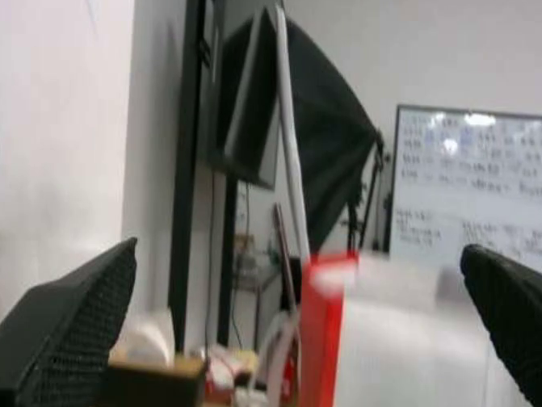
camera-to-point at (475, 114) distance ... 2.37 m
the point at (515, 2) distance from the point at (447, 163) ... 0.82 m
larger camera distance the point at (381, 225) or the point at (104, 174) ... The point at (381, 225)
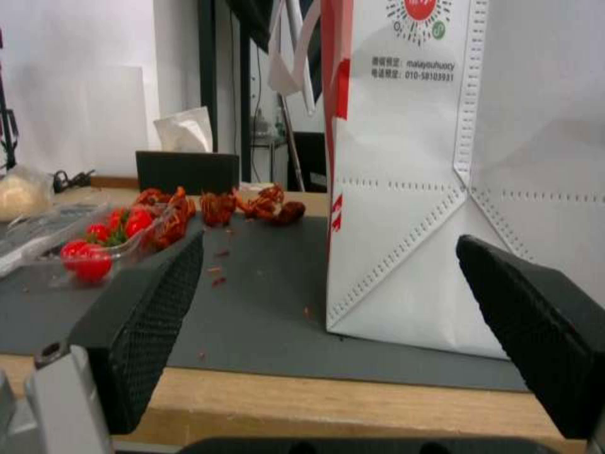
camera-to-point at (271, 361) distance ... 0.23 m
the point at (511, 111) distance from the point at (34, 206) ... 0.69 m
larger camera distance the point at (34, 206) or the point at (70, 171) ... The point at (70, 171)
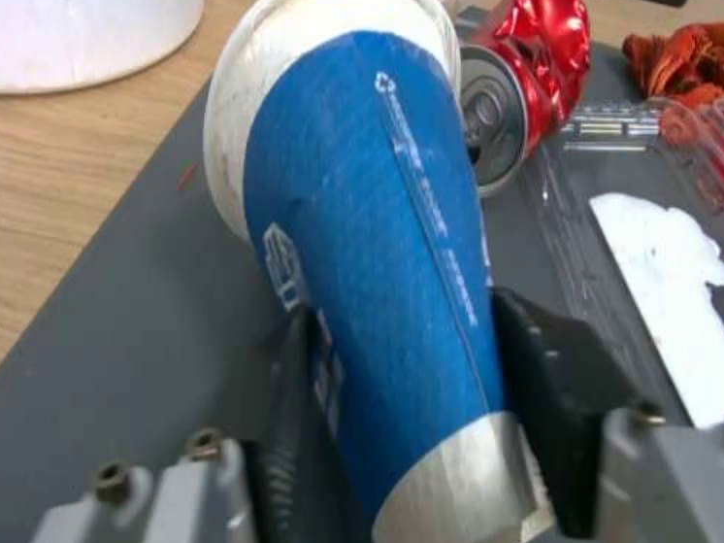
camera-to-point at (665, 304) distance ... 0.20 m
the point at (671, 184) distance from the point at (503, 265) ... 0.12 m
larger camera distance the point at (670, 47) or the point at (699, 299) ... The point at (670, 47)
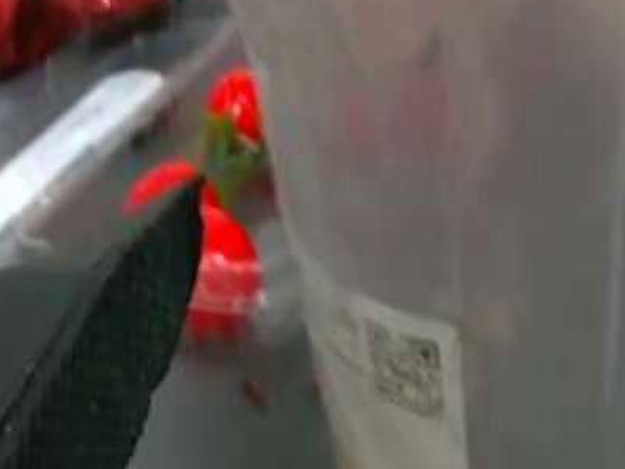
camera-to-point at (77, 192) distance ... 0.34 m
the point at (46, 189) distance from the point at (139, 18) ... 0.12 m
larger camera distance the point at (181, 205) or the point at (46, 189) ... The point at (46, 189)
